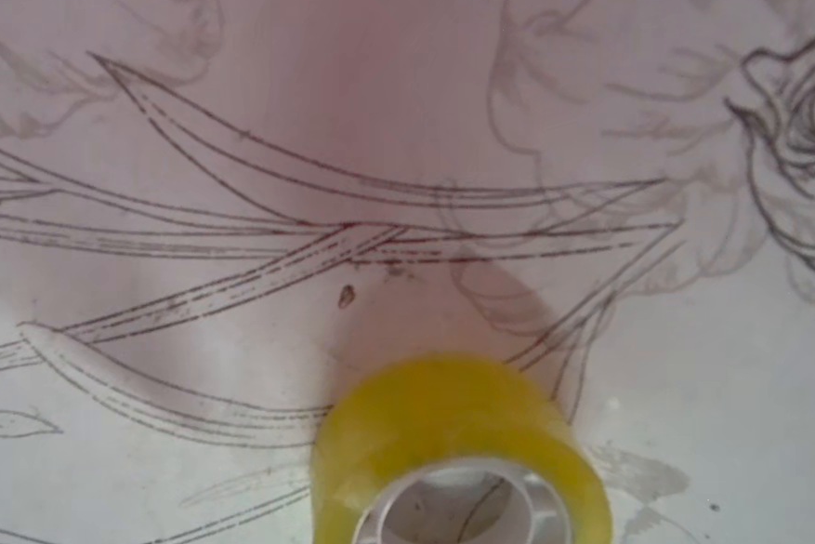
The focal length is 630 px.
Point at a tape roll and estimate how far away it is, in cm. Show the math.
Location: (410, 480)
Edges: (314, 530), (597, 478)
Apparent span = √((597 - 314)² + (530 - 478)²) = 288 px
Real span ≈ 4.4 cm
Distance = focal length × real span / apparent span = 630 × 4.4 / 288 = 9.6 cm
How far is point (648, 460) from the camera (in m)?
0.115
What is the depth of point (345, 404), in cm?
10.7
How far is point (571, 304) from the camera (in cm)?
10.4
